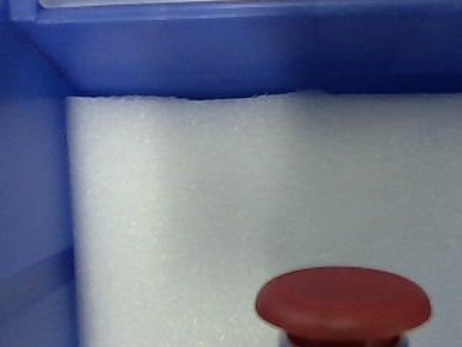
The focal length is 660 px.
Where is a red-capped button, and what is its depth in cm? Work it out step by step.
Location: (339, 313)
Edge pixels: (256, 306), (429, 318)
Apparent size = sqrt((429 - 256)**2 + (318 - 306)**2) = 173 px
Physical size ~ 3.9 cm
Depth = focal length * physical size / apparent size = 660 * 3.9 / 173 = 14.9 cm
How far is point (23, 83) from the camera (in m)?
0.195
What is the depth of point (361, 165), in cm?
22.7
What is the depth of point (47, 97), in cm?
21.2
